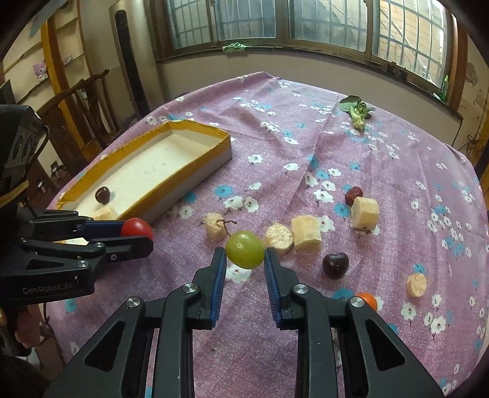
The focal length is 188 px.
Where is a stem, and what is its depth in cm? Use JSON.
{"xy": [225, 223], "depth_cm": 21.2}
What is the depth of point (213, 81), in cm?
141.9
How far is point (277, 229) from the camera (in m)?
0.19
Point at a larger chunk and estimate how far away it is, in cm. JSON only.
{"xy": [364, 213], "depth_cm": 17.6}
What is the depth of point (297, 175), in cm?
23.9
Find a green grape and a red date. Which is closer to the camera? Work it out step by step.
Green grape: pixel (245, 250), depth ≈ 11.2 cm
Red date: pixel (353, 195), depth ≈ 21.2 cm
Comparison: 11.2 < 21.2
Closer to the camera: green grape
